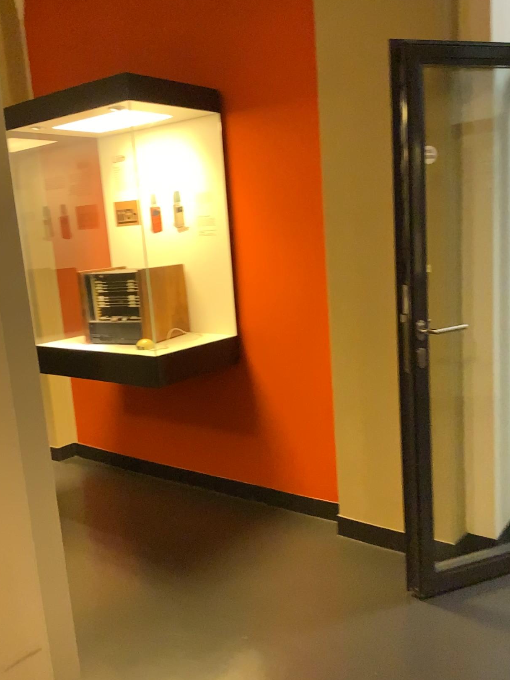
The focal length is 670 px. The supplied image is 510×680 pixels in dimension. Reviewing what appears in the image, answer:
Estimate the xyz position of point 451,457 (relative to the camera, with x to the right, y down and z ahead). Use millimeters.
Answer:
(812, 485, 2738)

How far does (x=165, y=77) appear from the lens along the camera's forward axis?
3.40m

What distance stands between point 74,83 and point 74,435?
2.26 metres

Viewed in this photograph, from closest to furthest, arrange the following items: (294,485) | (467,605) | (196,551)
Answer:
(467,605), (196,551), (294,485)

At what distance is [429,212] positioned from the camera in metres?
2.57

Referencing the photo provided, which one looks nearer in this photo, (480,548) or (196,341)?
(480,548)

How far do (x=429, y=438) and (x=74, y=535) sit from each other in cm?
180

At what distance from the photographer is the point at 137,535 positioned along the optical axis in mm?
3222

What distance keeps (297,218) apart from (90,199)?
1.51 metres

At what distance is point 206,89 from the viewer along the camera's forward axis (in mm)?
3226

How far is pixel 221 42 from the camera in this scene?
3.21 m

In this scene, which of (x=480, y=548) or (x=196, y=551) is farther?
(x=196, y=551)

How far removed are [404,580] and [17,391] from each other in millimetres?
2008

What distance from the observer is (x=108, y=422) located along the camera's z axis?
4.26m

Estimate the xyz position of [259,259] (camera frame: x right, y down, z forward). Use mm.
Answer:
(24, -395, 3284)

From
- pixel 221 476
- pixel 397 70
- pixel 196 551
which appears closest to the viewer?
pixel 397 70

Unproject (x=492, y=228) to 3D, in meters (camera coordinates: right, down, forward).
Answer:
(0.94, -0.44, 2.63)

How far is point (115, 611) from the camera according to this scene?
256cm

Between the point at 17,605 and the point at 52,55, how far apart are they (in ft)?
12.0

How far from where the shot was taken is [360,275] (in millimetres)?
2826

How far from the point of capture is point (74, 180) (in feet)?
13.4

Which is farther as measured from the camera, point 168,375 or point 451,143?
point 168,375

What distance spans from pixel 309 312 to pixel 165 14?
1.69m
